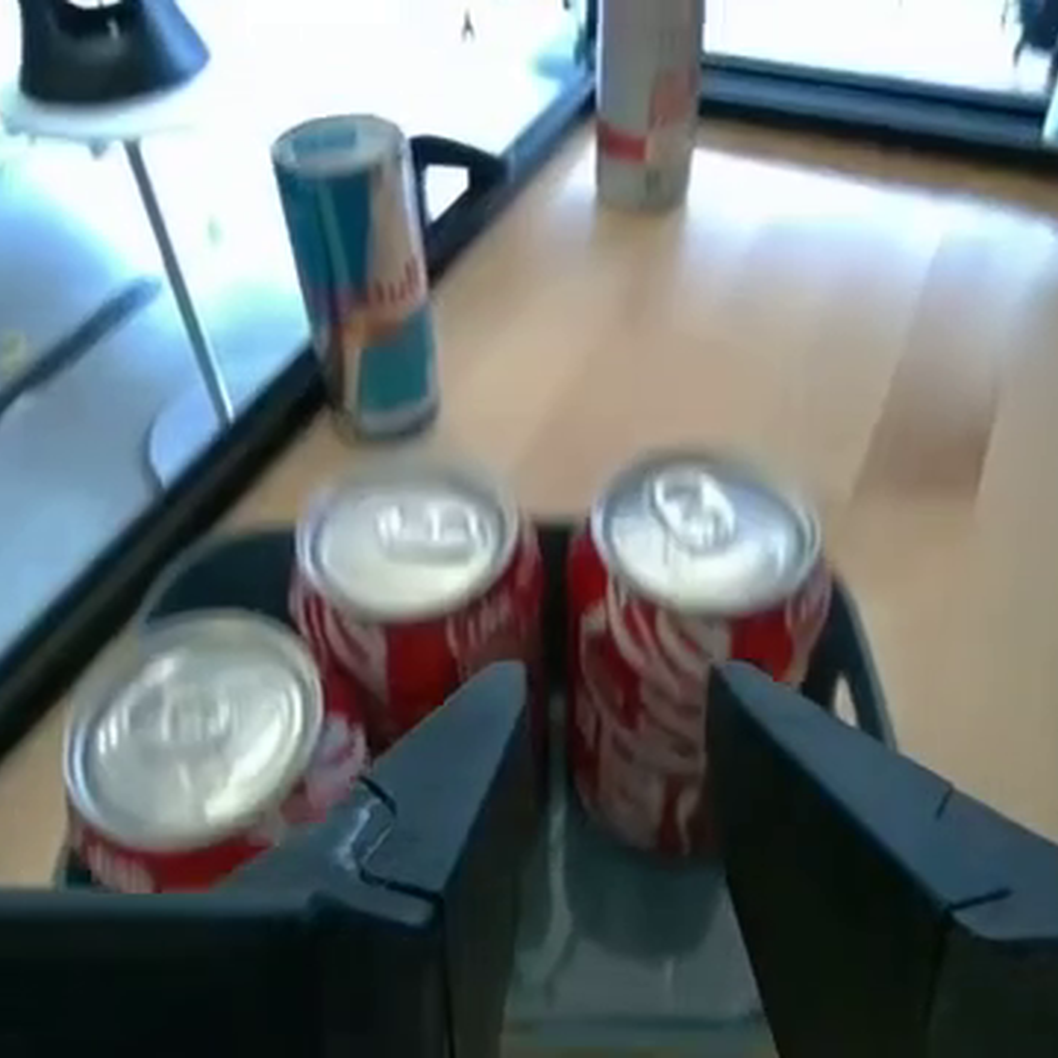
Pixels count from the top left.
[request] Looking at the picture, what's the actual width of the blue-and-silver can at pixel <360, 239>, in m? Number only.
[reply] 0.051
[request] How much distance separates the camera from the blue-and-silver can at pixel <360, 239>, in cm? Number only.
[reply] 36.3
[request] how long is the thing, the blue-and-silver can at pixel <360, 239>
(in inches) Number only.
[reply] 5.3
